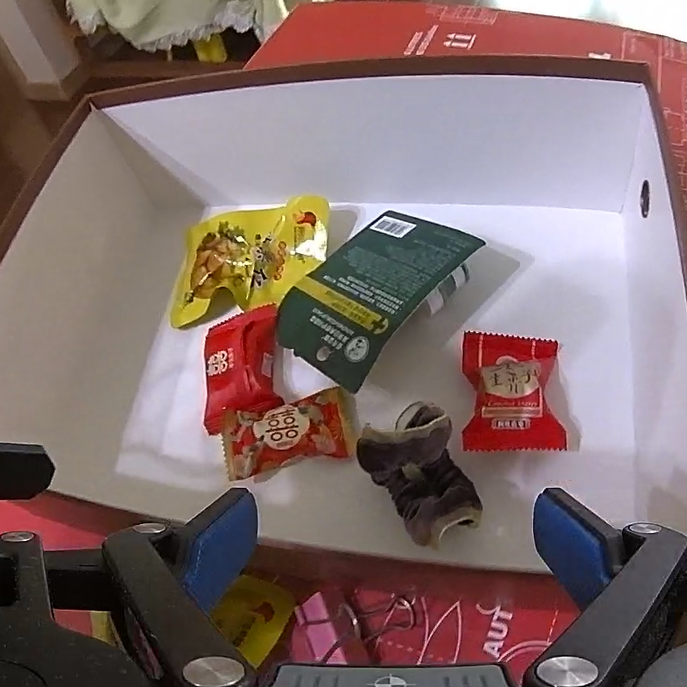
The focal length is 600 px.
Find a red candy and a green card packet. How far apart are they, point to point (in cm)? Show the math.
Red candy: at (238, 368), depth ~ 31.4 cm
Green card packet: at (383, 288), depth ~ 31.2 cm
Offset across the image ~ 8.8 cm
Depth offset = 31.4 - 31.2 = 0.2 cm
Distance = sqrt(offset across the image**2 + depth offset**2) = sqrt(8.8**2 + 0.2**2) = 8.8 cm
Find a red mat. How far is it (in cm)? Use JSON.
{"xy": [472, 618], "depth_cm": 25.4}
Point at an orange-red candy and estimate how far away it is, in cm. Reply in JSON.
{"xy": [286, 433], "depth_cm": 29.3}
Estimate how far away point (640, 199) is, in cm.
28.6
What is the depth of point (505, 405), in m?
0.274
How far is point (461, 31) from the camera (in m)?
0.470
